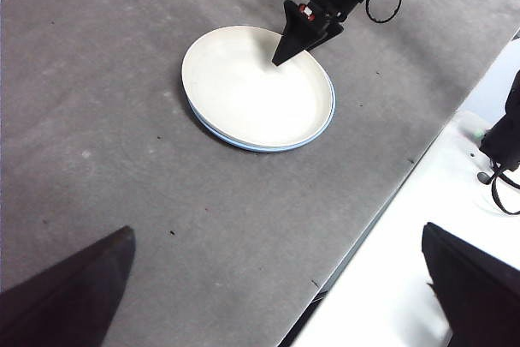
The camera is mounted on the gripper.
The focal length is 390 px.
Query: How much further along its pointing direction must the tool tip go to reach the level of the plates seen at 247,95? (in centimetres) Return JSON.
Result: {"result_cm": 40.6}
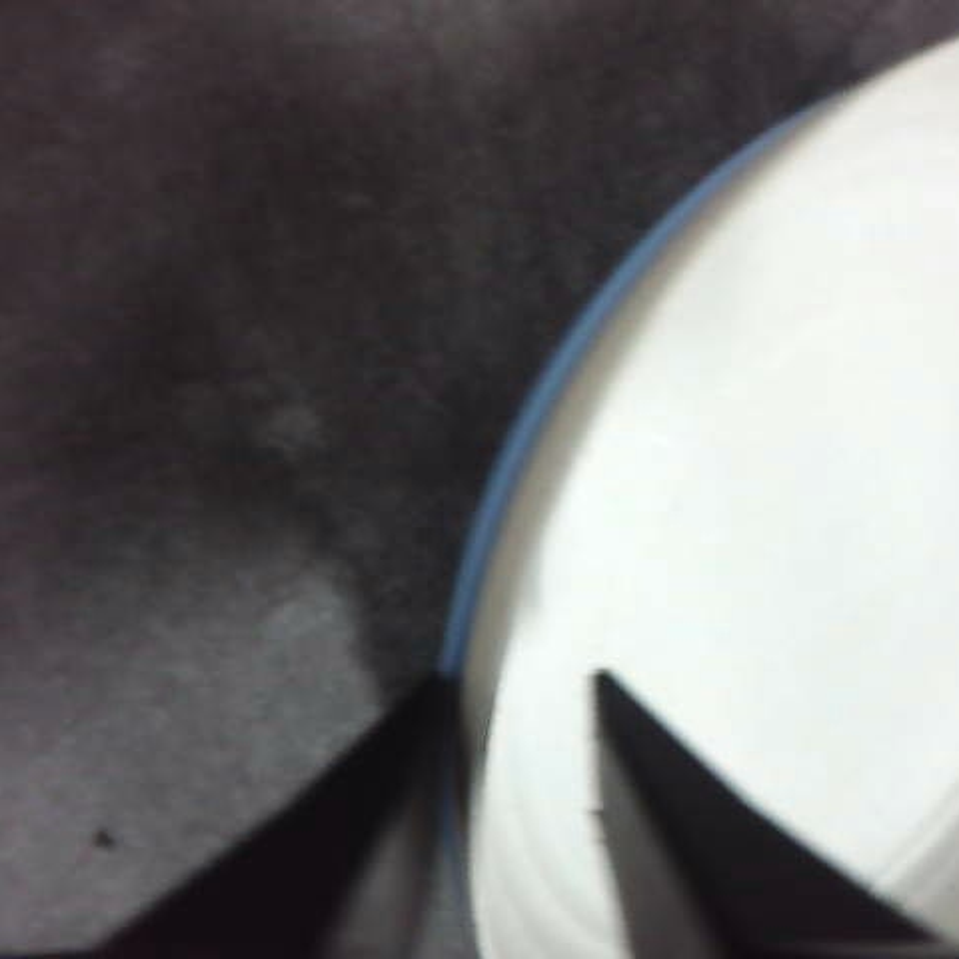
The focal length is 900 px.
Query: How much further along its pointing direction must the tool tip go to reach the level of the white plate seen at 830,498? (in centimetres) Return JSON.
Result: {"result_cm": 5.7}
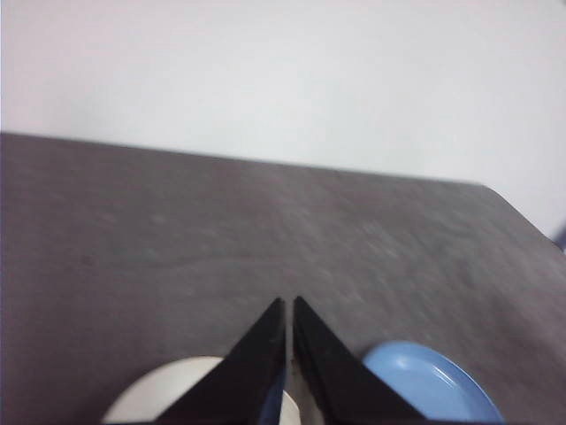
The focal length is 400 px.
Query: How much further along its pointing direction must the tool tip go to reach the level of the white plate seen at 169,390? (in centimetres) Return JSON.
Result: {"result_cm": 21.0}
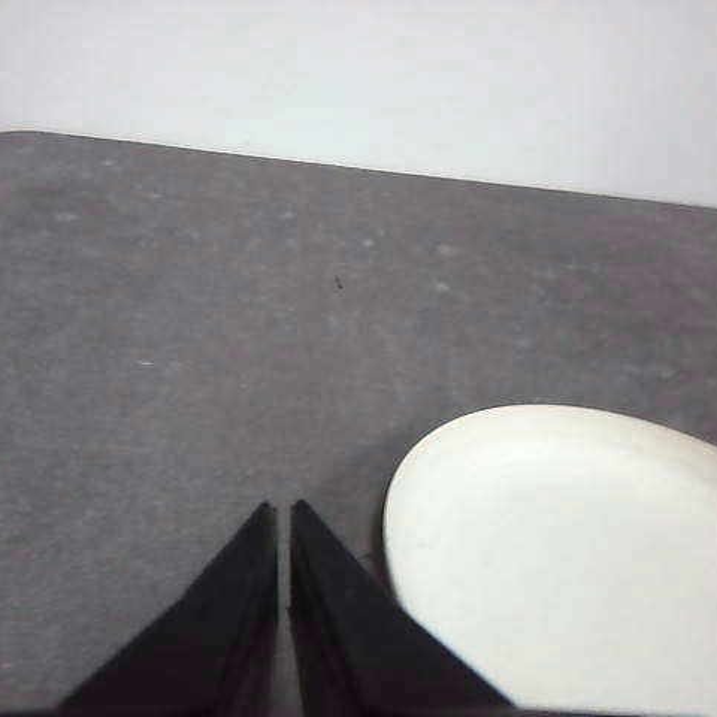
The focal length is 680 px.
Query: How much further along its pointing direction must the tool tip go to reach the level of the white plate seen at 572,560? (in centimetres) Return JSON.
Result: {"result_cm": 13.5}
